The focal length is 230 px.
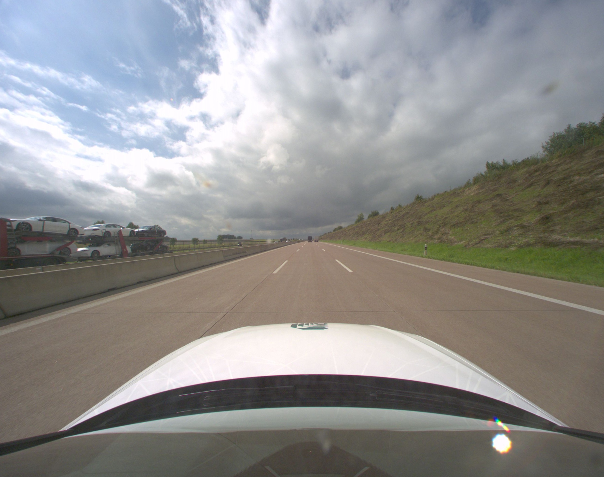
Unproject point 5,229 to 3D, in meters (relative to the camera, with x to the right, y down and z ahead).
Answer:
(-17.96, -0.42, 13.49)

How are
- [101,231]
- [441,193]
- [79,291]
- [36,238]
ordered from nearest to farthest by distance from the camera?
[79,291] → [36,238] → [101,231] → [441,193]

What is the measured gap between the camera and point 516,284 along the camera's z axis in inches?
279

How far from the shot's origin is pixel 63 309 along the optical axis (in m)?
5.20

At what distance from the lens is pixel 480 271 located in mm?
9780

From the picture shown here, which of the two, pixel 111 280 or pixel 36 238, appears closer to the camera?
pixel 111 280

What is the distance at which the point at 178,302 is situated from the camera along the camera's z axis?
5.58 meters

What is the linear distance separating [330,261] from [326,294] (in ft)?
28.9

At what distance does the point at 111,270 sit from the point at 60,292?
1.56 m

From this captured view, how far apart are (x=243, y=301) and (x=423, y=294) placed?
4.71 meters

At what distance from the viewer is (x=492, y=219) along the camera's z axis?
20.6 m

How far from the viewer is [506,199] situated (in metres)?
22.3

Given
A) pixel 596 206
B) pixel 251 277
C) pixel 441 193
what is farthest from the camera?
pixel 441 193

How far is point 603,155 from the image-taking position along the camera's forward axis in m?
17.9

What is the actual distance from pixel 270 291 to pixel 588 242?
15977 mm

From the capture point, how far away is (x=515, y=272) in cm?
952

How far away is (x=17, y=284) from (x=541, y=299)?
11941 mm

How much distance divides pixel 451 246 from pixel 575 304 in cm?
1783

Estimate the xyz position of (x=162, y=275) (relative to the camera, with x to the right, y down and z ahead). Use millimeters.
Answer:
(-6027, 1599, 9481)

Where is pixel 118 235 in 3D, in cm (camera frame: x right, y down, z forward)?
(-1816, -16, 2182)

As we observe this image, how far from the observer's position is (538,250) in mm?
12802

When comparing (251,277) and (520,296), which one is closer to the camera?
(520,296)
